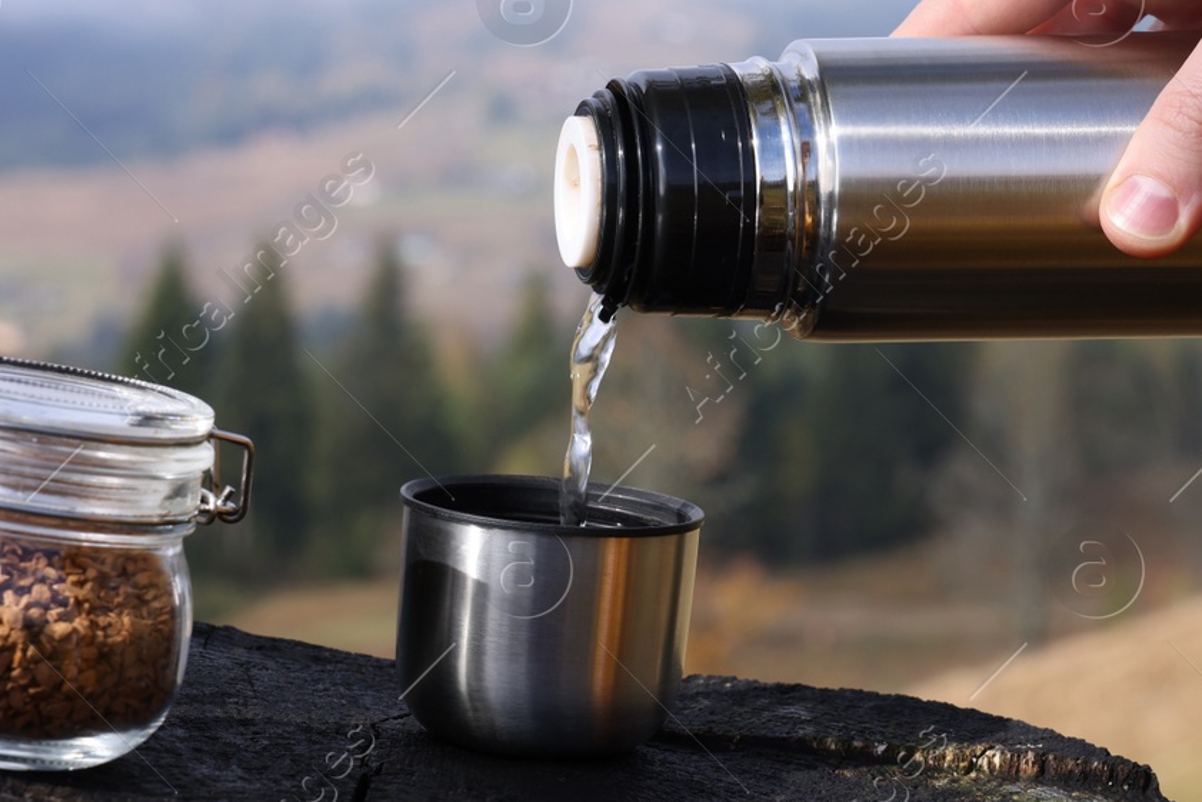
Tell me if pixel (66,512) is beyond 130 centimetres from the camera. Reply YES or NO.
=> NO
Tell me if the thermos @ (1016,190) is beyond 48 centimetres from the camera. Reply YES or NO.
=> YES
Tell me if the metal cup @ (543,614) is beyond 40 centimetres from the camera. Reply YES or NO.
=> YES
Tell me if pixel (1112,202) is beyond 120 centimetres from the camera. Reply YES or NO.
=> NO
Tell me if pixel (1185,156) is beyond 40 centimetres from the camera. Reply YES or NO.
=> YES
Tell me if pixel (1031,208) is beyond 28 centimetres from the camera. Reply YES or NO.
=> YES
